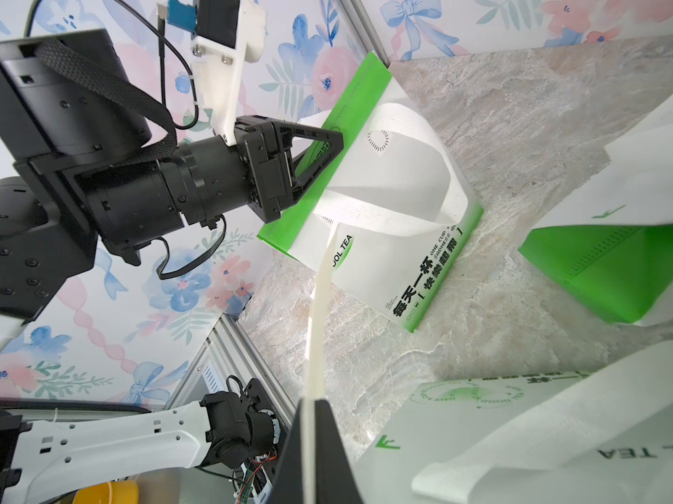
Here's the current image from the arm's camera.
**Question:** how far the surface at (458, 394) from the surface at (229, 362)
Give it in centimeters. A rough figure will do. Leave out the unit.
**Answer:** 51

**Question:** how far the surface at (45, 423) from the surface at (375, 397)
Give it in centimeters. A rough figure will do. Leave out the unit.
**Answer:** 40

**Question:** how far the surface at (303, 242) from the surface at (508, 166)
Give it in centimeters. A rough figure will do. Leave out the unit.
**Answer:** 35

